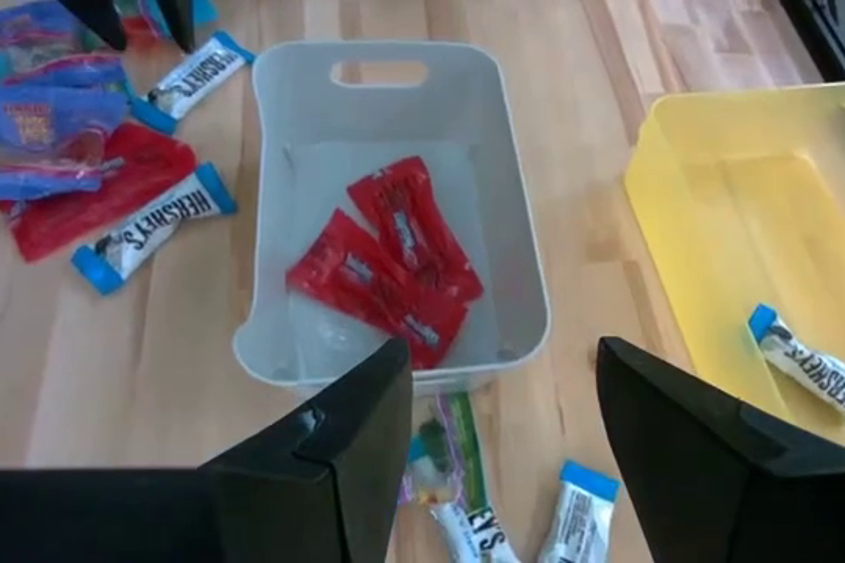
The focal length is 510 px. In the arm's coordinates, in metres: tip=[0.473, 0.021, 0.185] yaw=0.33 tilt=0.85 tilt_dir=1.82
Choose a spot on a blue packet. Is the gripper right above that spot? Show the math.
Blue packet: at (53, 122)
Spot straight below the gripper: (462, 468)
Offset right in the image ≈ -0.261 m
Offset up in the image ≈ 0.199 m
Image right, in the arm's axes = (cos(yaw), sin(yaw)) = (cos(0.33), sin(0.33)) = (0.946, 0.324)
Image up, in the arm's axes = (-sin(yaw), cos(yaw)) = (-0.324, 0.946)
Move = offset right × image right + offset up × image up = -0.261 × (0.946, 0.324) + 0.199 × (-0.324, 0.946) = (-0.311, 0.104) m
Target = tip + move = (0.473, 0.021) + (-0.311, 0.104) = (0.162, 0.125) m
Distance to move = √((-0.311)² + 0.104²) = 0.328 m
Lined up (within 0.02 m)? 0.328 ≥ 0.02, so no
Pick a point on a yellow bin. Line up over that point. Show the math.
Yellow bin: at (805, 218)
Spot straight below the gripper: (462, 468)
Offset right in the image ≈ 0.259 m
Offset up in the image ≈ 0.181 m
Image right, in the arm's axes = (cos(yaw), sin(yaw)) = (cos(0.33), sin(0.33)) = (0.946, 0.324)
Image up, in the arm's axes = (-sin(yaw), cos(yaw)) = (-0.324, 0.946)
Move = offset right × image right + offset up × image up = 0.259 × (0.946, 0.324) + 0.181 × (-0.324, 0.946) = (0.186, 0.255) m
Target = tip + move = (0.473, 0.021) + (0.186, 0.255) = (0.659, 0.276) m
Distance to move = √(0.186² + 0.255²) = 0.316 m
Lined up to begin with (within 0.02 m)? 0.316 ≥ 0.02, so no
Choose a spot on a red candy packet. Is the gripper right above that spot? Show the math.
Red candy packet: at (390, 194)
Spot straight below the gripper: (462, 468)
Offset right in the image ≈ -0.047 m
Offset up in the image ≈ 0.164 m
Image right, in the arm's axes = (cos(yaw), sin(yaw)) = (cos(0.33), sin(0.33)) = (0.946, 0.324)
Image up, in the arm's axes = (-sin(yaw), cos(yaw)) = (-0.324, 0.946)
Move = offset right × image right + offset up × image up = -0.047 × (0.946, 0.324) + 0.164 × (-0.324, 0.946) = (-0.098, 0.140) m
Target = tip + move = (0.473, 0.021) + (-0.098, 0.140) = (0.375, 0.161) m
Distance to move = √((-0.098)² + 0.140²) = 0.171 m
Lined up (within 0.02 m)? 0.171 ≥ 0.02, so no
